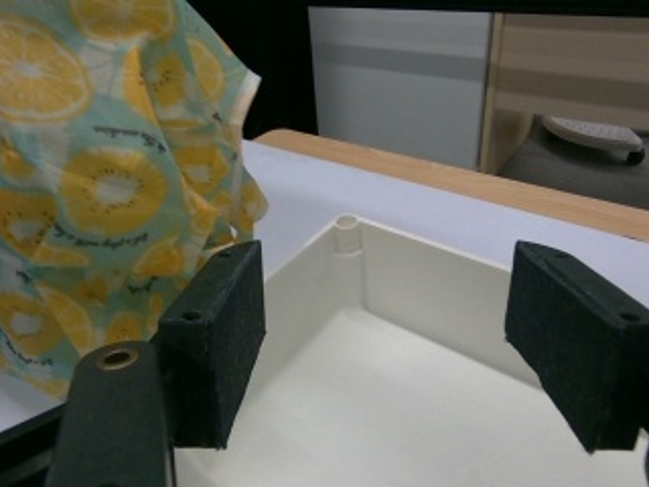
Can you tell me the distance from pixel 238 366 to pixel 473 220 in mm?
405

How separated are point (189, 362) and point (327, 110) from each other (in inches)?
73.70

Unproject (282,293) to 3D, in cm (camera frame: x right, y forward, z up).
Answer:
(-2.7, 29.9, -3.3)

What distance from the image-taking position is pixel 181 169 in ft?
0.900

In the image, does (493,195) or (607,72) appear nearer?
(493,195)

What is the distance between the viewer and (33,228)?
22.4 cm

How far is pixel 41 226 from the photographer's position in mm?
222

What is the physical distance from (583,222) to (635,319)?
44.5 cm

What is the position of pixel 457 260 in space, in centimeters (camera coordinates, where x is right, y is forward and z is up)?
(8.7, 28.4, -1.1)

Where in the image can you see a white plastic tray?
(447, 305)

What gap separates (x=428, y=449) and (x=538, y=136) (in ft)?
6.498

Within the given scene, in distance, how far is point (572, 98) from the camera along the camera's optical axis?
1286mm

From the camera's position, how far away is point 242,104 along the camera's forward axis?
252 mm

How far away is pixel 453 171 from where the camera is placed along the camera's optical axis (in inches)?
22.41

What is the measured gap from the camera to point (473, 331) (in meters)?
0.300

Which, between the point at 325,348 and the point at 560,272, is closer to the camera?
the point at 560,272

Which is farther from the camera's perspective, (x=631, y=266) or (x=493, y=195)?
(x=493, y=195)

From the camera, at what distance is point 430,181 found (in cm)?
55.2
